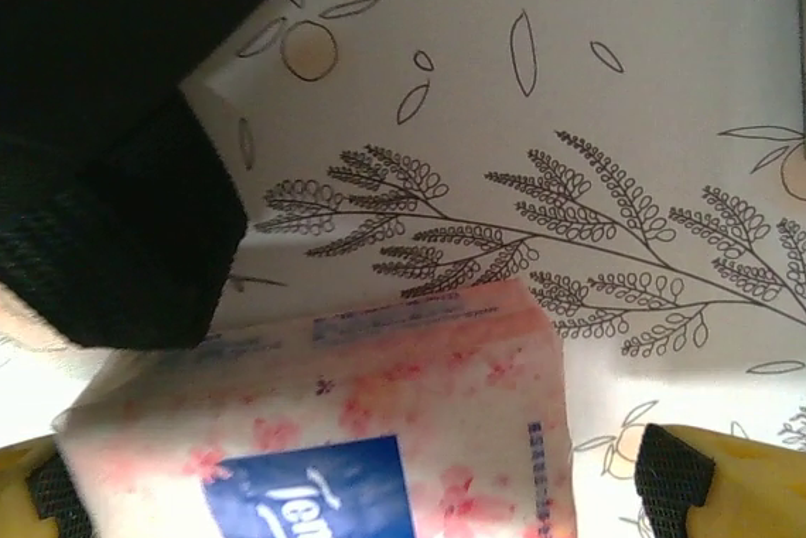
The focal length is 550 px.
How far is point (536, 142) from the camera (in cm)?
9.3
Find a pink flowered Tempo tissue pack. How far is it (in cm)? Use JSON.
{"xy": [443, 388], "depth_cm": 7.7}
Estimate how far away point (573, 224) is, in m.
0.10
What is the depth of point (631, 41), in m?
0.09
